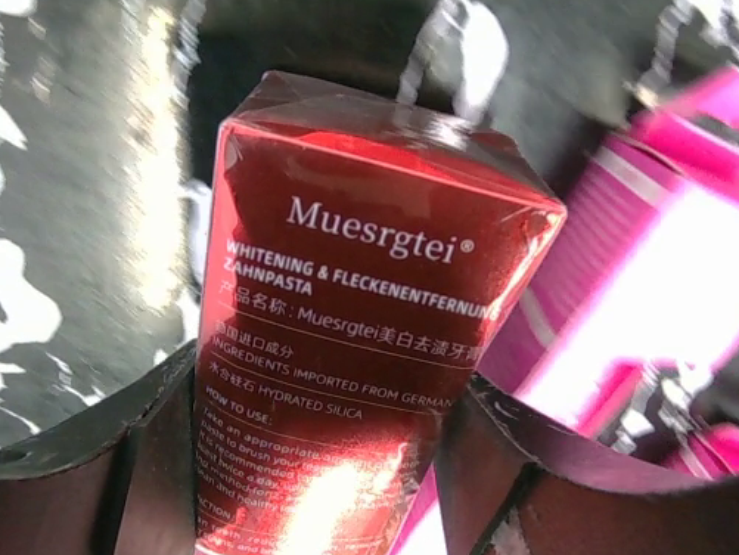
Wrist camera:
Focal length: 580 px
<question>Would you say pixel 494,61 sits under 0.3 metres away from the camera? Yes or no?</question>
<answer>Yes.</answer>
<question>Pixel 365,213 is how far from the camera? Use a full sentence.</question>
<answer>Pixel 365,213 is at a depth of 0.092 metres.</answer>
